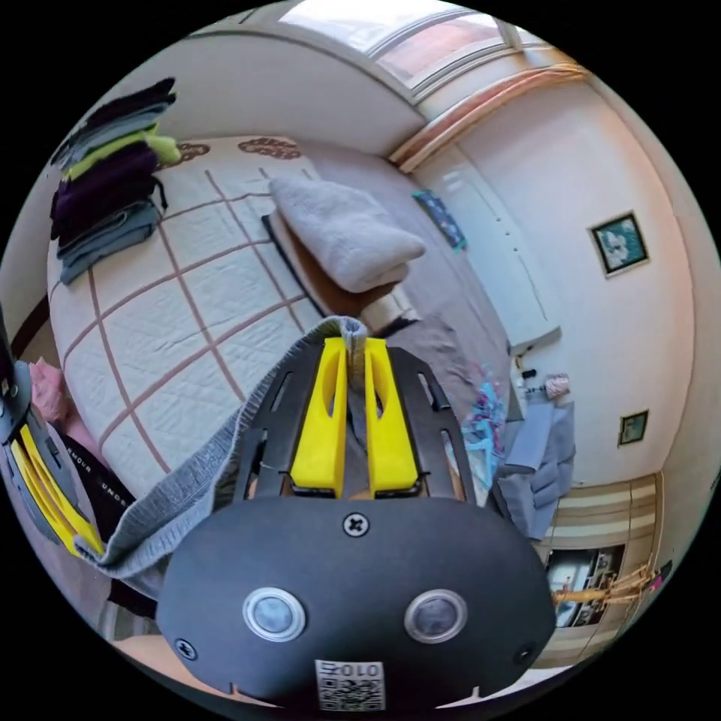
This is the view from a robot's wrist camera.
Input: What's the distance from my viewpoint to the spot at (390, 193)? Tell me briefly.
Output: That's 37.3 in.
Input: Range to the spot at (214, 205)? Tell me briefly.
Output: It's about 13.9 in away.
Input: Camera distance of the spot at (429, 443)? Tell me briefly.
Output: 2.8 in, roughly.
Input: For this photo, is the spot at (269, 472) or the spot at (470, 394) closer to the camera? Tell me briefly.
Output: The spot at (269, 472), I think.
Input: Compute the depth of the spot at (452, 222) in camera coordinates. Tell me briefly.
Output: It's about 50.1 in away.
